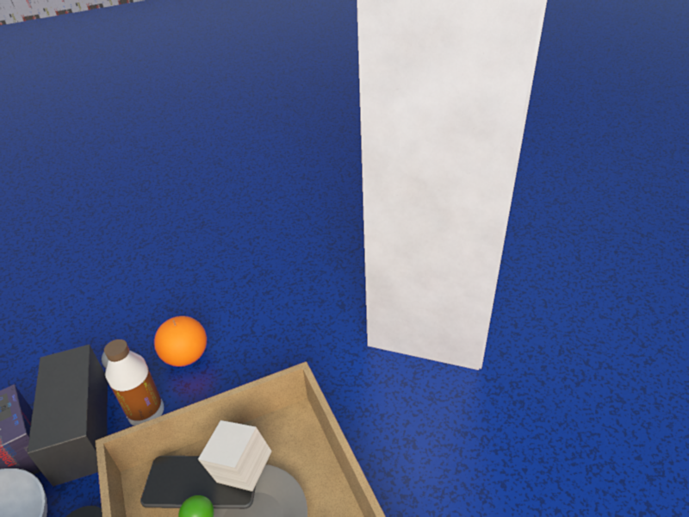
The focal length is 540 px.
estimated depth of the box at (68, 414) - 73.1 centimeters
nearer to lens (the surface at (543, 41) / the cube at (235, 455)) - the cube at (235, 455)
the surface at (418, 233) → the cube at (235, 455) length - 37.0 centimeters
